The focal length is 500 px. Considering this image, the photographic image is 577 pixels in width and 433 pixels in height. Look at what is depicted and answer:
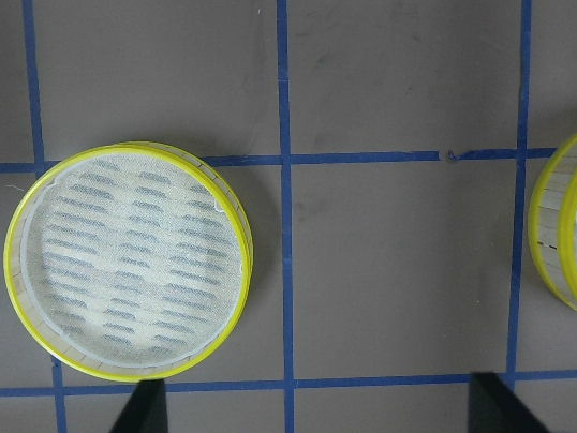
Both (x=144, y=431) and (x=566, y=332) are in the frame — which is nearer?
(x=144, y=431)

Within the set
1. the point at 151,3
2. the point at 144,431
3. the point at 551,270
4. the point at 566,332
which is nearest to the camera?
the point at 144,431

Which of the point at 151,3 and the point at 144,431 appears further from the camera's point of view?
the point at 151,3

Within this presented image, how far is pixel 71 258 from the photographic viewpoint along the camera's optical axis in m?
0.477

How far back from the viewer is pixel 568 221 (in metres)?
0.457

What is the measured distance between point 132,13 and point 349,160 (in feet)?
0.827

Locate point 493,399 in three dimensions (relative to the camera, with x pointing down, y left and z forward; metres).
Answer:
(0.047, -0.053, 0.131)

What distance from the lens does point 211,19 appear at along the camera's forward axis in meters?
0.471

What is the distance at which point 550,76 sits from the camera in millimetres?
493

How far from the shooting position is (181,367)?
0.472 meters

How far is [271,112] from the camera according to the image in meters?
0.488

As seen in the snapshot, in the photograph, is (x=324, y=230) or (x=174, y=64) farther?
(x=324, y=230)

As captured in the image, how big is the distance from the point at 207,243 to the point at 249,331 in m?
0.111

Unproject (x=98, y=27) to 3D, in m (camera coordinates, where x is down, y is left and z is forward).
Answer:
(-0.181, 0.182, 0.468)

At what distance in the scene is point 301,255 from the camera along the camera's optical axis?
51.4cm

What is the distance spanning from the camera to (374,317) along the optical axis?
20.81 inches

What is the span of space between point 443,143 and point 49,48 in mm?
395

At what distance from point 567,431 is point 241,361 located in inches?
14.49

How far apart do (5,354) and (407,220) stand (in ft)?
1.446

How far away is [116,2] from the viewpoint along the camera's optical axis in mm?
465

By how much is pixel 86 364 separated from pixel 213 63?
31.3cm

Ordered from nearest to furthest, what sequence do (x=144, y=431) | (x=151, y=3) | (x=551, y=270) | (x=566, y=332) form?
(x=144, y=431)
(x=151, y=3)
(x=551, y=270)
(x=566, y=332)

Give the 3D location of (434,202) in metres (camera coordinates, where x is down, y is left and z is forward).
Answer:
(-0.015, -0.149, 0.510)
